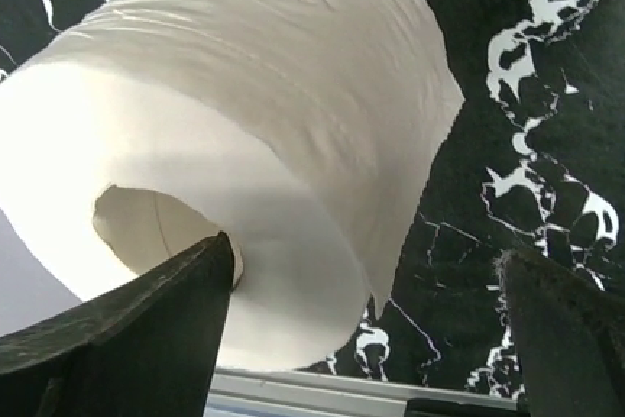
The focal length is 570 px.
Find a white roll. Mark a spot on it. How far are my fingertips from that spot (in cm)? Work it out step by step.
Where the fingertips would meet: pixel (365, 251), depth ~ 14.9 cm
White roll: pixel (262, 94), depth ~ 11.3 cm
Ahead = object depth - fingertip depth = 11.3 - 14.9 = -3.6 cm
Right of the fingertips ~ -2.0 cm
Down from the fingertips ~ -3.6 cm
Straight-line distance = sqrt(ahead**2 + right**2 + down**2) = sqrt((-3.6)**2 + (-2.0)**2 + (-3.6)**2) = 5.5 cm
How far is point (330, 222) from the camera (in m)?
0.118
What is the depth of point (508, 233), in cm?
24.0
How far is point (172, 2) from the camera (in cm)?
12.5
